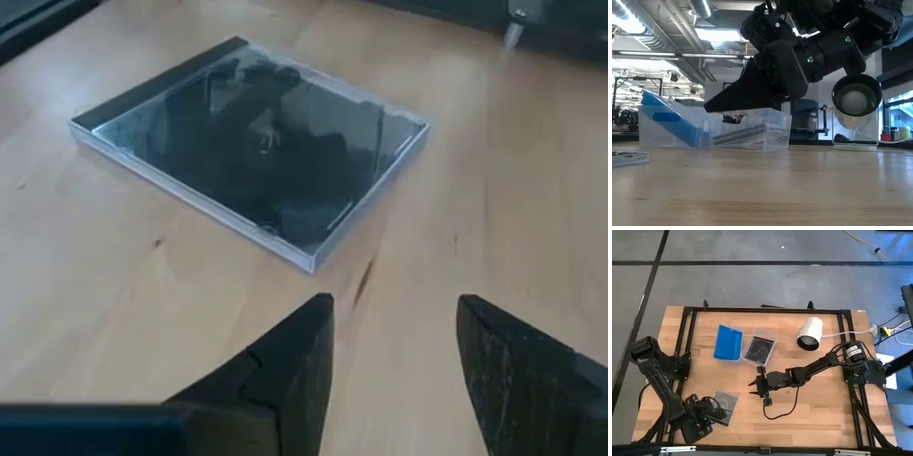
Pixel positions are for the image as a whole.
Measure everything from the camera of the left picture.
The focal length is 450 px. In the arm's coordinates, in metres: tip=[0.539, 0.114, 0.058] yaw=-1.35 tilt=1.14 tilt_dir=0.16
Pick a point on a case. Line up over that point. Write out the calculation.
Case: pixel (262, 146)
Where the gripper would land: (362, 425)
Offset right in the picture ~ -0.054 m
Offset up in the picture ~ 0.142 m
Picture right, in the arm's axes = (cos(yaw), sin(yaw)) = (cos(-1.35), sin(-1.35)) = (0.219, -0.976)
Picture up, in the arm's axes = (-sin(yaw), cos(yaw)) = (0.976, 0.219)
Move = offset right * picture right + offset up * picture up = -0.054 * (0.219, -0.976) + 0.142 * (0.976, 0.219) = (0.127, 0.084) m
New position = tip + move = (0.539, 0.114) + (0.127, 0.084) = (0.666, 0.198) m
Distance to move = sqrt(0.127**2 + 0.084**2) = 0.152 m
Lined up to begin with (within 0.02 m)? 0.152 >= 0.02, so no
